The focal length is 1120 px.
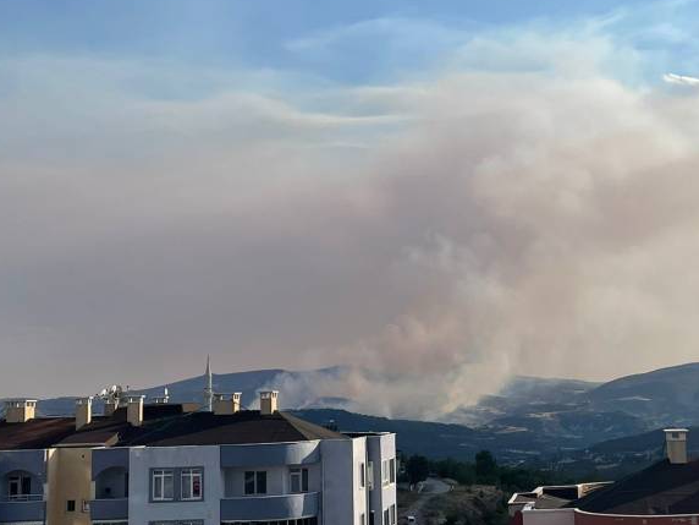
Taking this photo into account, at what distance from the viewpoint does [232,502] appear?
6020 centimetres

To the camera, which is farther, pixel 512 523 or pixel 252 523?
pixel 252 523

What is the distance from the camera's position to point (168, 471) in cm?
6079

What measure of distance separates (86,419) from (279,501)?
56.2 feet

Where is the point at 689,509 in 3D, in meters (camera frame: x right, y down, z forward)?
(13.96, 10.11, 45.77)

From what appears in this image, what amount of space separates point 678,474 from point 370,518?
20508 mm

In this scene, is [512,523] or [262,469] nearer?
[512,523]

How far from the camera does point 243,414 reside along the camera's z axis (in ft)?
223

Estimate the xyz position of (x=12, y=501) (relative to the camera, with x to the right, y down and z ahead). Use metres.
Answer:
(-17.99, 12.71, 62.47)

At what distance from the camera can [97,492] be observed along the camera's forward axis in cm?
6194

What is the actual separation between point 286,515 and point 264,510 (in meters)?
1.23

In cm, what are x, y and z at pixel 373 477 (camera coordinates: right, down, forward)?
(145, 1253, 6644)

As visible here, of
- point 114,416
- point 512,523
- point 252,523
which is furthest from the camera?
point 114,416

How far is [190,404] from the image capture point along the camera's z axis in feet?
254

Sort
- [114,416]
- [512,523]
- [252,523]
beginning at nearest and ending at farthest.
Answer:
[512,523], [252,523], [114,416]

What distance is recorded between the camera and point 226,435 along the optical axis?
6392 centimetres

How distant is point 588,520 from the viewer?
45.8 meters

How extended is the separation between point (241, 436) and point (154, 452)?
505 centimetres

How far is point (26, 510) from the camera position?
204 feet

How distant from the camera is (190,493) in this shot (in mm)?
60572

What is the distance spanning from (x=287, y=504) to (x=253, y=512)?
1823 millimetres

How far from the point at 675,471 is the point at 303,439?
2051cm
